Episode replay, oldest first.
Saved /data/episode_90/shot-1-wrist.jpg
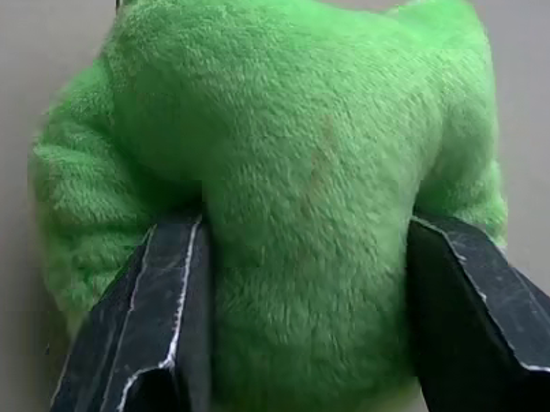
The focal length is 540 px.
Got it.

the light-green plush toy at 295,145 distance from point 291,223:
0.4in
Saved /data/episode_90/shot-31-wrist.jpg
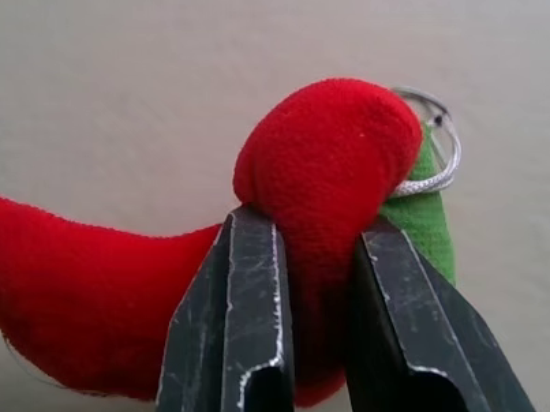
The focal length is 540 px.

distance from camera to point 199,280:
2.9in
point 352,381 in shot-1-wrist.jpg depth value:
3.1in
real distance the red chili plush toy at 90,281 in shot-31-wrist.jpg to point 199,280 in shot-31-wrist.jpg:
1.0in
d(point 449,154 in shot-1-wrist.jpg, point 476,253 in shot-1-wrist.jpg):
0.8in
